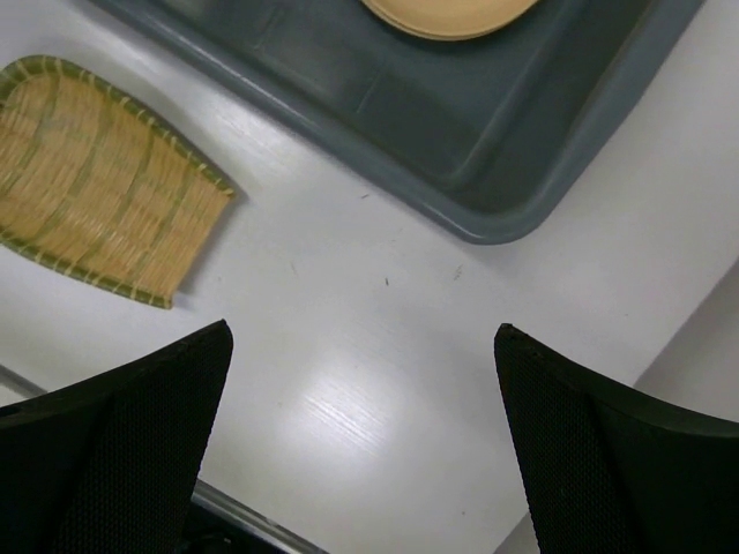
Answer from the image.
* **distance camera to the bamboo tray at pixel x=111, y=202:** 41.0cm
* **the bamboo tray at pixel x=111, y=202 horizontal offset from tool tip:** left: 24.1cm
